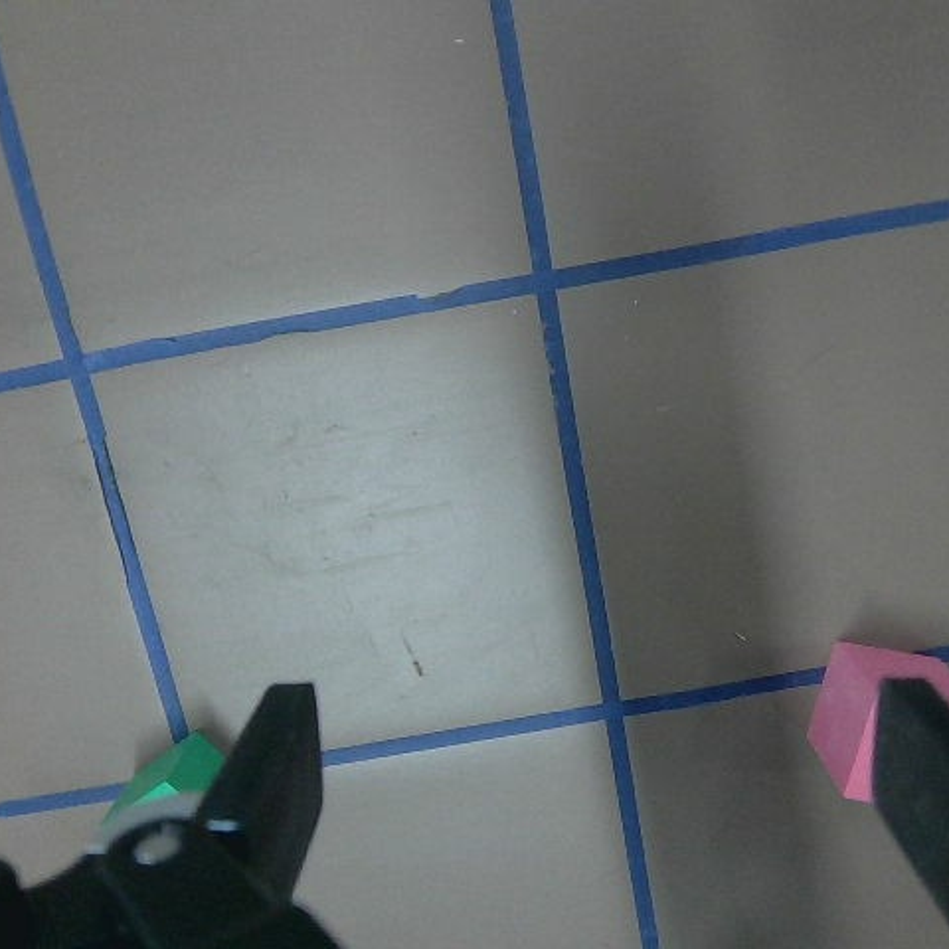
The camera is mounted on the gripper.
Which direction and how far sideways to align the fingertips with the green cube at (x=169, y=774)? Left 20.4 cm
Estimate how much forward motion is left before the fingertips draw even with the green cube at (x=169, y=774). Approximately 28.2 cm
